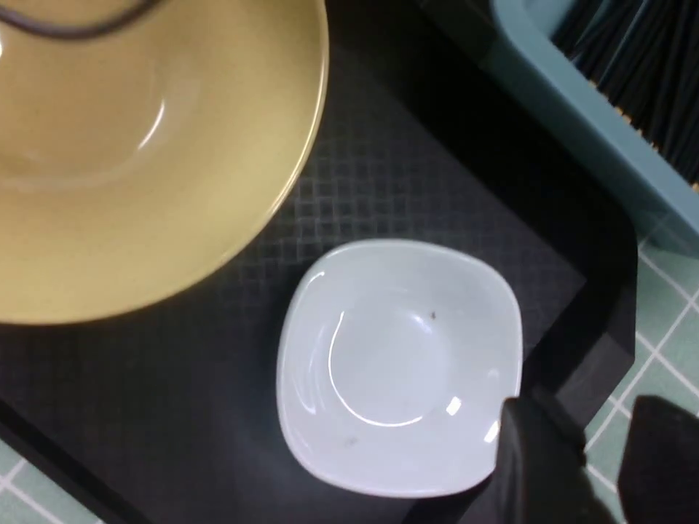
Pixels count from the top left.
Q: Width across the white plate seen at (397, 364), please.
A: roughly 12.5 cm
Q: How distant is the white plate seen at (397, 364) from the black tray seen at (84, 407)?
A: 16.2 cm or so.
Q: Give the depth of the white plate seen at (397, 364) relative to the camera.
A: It's 35.9 cm away.
